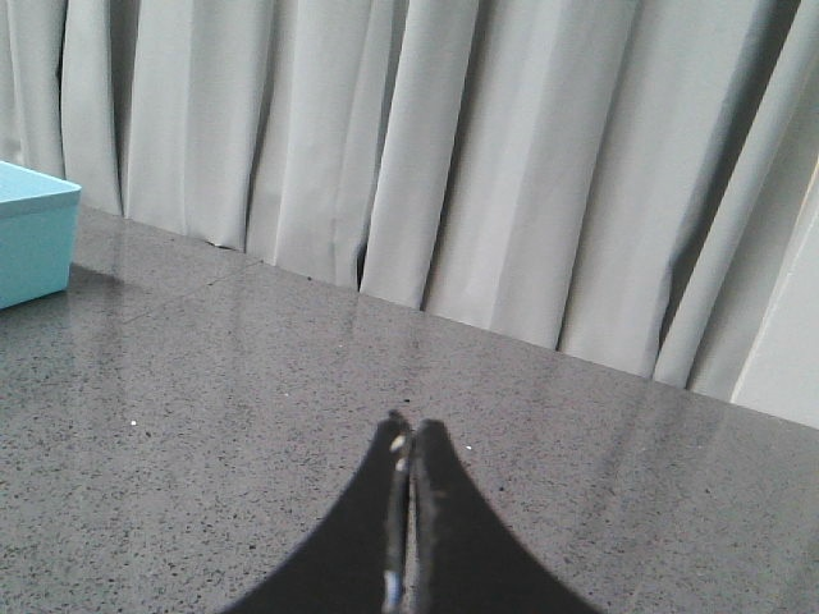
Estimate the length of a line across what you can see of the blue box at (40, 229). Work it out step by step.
Actual size ≈ 11.5 cm
Opposite edges: (40, 173), (40, 296)
Size in the image = 296 − 173 = 123 px
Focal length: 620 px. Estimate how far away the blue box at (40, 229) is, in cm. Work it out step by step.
Depth = focal length × actual size ÷ size in the image = 620 × 11.5 ÷ 123 = 58.0 cm
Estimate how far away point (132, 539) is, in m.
0.351
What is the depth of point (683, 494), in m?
0.499
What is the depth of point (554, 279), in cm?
69.7
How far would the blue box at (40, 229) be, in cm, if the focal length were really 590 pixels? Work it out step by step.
Depth = focal length × actual size ÷ size in the image = 590 × 11.5 ÷ 123 = 55.2 cm
